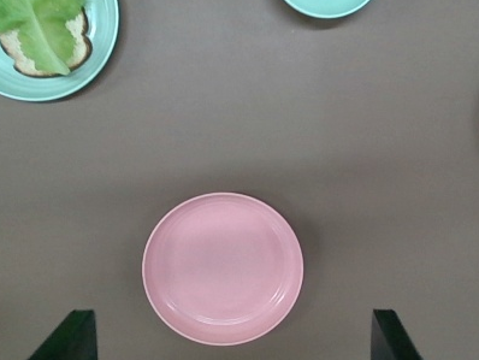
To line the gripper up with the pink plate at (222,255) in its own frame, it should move 45 mm to the left and 118 mm down.
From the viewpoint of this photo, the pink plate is 594 mm away.
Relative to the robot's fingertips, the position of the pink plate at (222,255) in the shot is higher.
